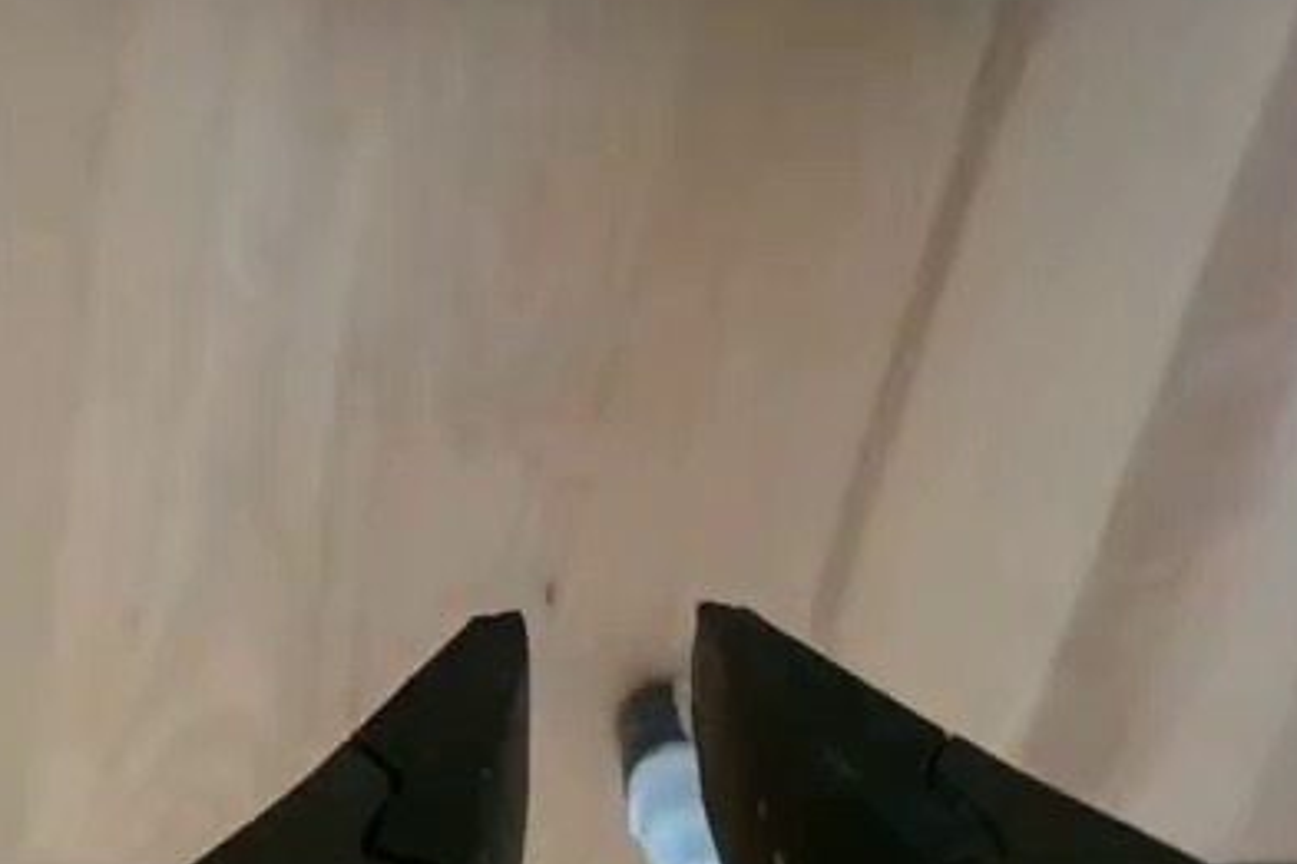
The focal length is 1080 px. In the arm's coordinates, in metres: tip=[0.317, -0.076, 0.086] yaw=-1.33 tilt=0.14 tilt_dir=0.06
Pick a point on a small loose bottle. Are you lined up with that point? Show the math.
Small loose bottle: pixel (660, 806)
Going straight down, the gripper lands at: (549, 458)
Offset right in the image: about 0.017 m
Offset up in the image: about -0.053 m
Image right, in the arm's axes = (cos(yaw), sin(yaw)) = (cos(-1.33), sin(-1.33)) = (0.238, -0.971)
Image up, in the arm's axes = (-sin(yaw), cos(yaw)) = (0.971, 0.238)
Move = offset right * image right + offset up * image up = 0.017 * (0.238, -0.971) + (-0.053) * (0.971, 0.238) = (-0.047, -0.029) m
Target = tip + move = (0.317, -0.076) + (-0.047, -0.029) = (0.270, -0.105) m
Length of the move = sqrt((-0.047)^2 + (-0.029)^2) = 0.055 m
Lined up (within 0.02 m)? 0.055 >= 0.02, so no
